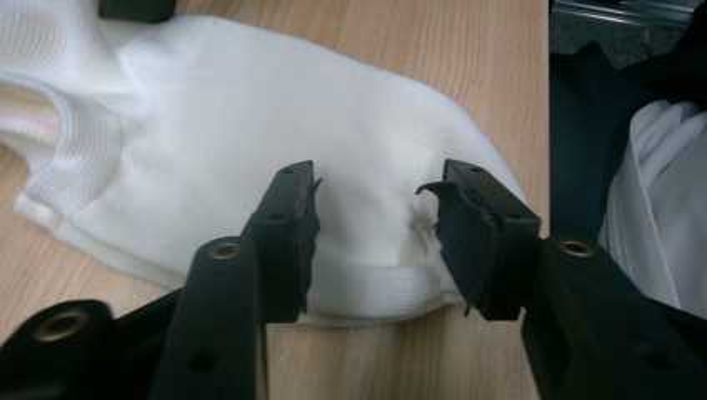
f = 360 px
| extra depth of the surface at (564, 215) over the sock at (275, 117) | 5.7 cm. |
